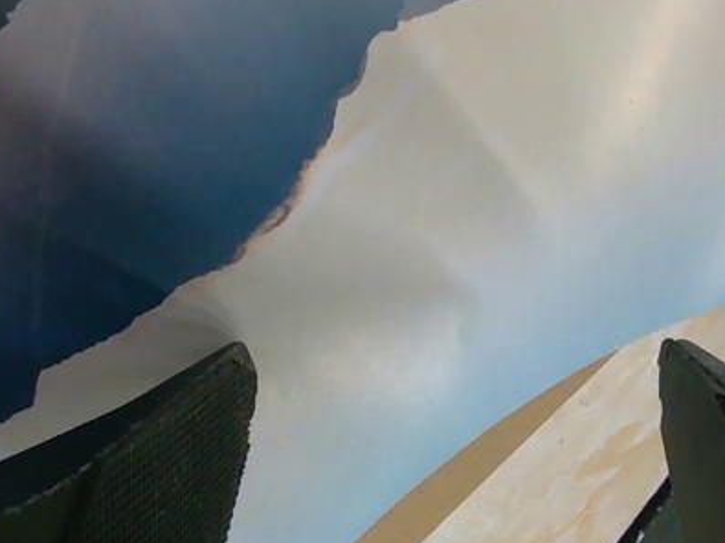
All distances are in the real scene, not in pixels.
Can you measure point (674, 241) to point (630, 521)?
About 11.2 cm.

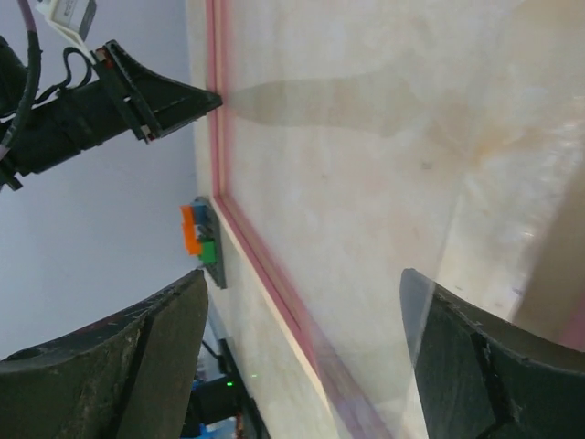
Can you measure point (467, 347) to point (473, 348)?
About 0.4 cm.

